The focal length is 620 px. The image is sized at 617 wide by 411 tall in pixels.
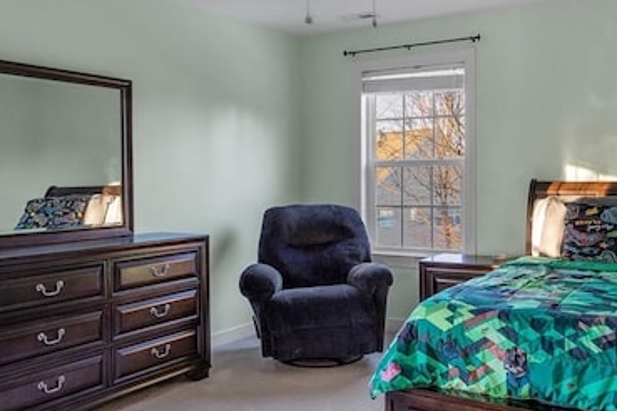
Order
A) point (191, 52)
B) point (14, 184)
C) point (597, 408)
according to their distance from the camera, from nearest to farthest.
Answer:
point (597, 408)
point (14, 184)
point (191, 52)

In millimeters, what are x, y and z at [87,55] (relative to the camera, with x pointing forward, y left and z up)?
(3823, 1310, 901)

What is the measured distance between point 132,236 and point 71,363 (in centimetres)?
91

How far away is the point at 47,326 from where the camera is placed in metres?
3.15

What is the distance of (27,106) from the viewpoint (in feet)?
11.5

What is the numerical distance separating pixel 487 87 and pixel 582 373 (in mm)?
2782

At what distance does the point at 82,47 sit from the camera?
3794 millimetres

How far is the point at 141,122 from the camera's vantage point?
4.13 metres

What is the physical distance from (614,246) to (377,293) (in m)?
1.51

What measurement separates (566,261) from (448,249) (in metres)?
1.45

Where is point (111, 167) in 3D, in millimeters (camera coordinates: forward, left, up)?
(3932, 1198, 236)

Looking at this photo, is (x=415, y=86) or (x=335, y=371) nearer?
(x=335, y=371)

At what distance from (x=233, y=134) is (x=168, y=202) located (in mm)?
806

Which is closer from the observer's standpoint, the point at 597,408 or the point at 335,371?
the point at 597,408

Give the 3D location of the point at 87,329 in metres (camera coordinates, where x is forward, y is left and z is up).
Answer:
(3.33, 1.12, -0.63)

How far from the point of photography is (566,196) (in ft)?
13.3

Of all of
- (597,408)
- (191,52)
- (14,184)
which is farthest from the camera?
(191,52)

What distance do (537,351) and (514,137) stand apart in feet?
8.09

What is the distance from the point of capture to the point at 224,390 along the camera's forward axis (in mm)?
3738

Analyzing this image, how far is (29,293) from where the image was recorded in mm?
3077

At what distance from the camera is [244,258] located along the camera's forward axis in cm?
494

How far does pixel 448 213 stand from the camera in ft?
15.8
